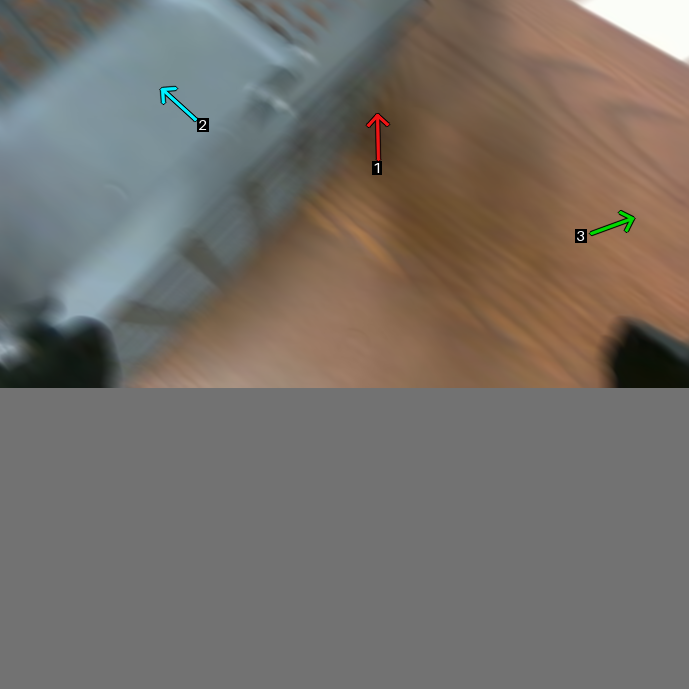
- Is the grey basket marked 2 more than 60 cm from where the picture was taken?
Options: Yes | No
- No
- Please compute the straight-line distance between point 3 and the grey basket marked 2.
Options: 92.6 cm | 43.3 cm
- 43.3 cm
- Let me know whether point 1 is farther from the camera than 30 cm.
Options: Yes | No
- Yes
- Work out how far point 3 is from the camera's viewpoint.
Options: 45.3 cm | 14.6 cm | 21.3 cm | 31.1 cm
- 45.3 cm
